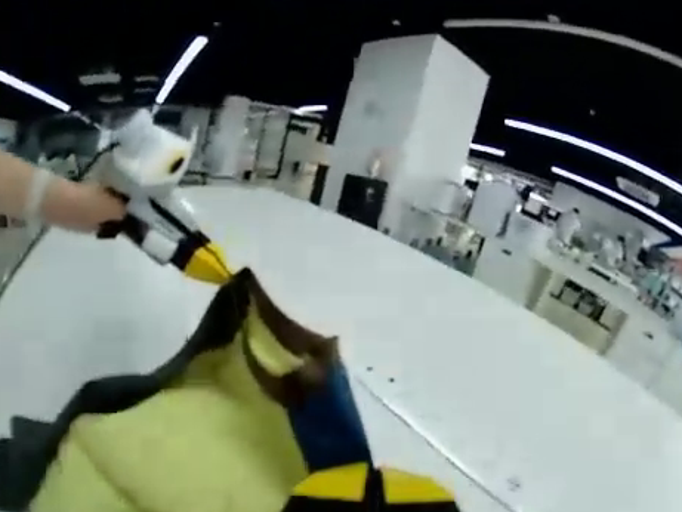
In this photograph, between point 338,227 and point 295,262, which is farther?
point 338,227

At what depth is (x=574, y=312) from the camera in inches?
135.45

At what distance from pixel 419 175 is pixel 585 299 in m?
3.10

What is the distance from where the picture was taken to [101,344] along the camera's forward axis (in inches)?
12.40

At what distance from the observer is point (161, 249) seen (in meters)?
0.26

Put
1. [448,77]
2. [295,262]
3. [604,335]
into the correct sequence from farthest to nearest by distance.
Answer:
[604,335], [448,77], [295,262]

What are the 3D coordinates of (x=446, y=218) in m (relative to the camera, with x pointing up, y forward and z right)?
(0.324, 2.391, 0.828)

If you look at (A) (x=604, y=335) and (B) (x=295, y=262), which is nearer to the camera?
(B) (x=295, y=262)

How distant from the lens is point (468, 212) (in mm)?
2317

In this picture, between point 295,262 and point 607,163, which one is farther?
point 607,163

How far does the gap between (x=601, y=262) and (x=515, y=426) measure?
550.5 centimetres

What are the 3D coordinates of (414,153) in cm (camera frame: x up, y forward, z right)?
(96.3, 269.2, 64.5)

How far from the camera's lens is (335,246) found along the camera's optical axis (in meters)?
0.90

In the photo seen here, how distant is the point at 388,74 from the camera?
2.69 m

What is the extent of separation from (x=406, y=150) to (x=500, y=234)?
109.5 centimetres

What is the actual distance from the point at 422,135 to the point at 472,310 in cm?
240.8

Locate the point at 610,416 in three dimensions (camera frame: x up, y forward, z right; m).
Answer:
(-0.253, 0.335, 0.472)

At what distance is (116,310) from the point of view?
1.295 ft

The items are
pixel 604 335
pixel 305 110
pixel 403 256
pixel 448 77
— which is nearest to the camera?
pixel 403 256

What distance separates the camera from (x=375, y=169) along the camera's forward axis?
2.71m

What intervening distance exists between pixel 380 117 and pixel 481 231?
4.763ft

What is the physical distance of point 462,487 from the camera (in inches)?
8.59

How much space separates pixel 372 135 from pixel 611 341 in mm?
2660
